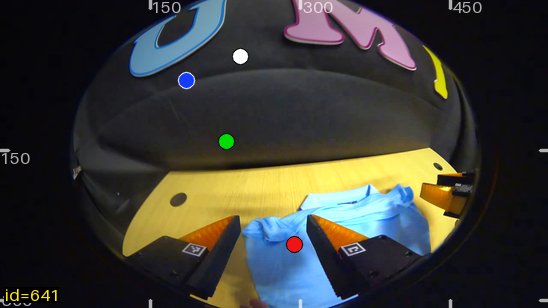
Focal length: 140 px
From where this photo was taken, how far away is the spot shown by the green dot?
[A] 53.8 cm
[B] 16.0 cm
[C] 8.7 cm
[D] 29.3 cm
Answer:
[D]
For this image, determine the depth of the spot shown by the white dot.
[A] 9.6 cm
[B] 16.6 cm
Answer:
[B]
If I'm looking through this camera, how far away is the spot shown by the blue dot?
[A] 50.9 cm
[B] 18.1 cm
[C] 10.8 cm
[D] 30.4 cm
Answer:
[B]
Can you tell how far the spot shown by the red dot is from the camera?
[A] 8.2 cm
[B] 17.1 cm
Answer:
[B]
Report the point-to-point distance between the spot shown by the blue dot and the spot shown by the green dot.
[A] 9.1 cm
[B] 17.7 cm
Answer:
[B]
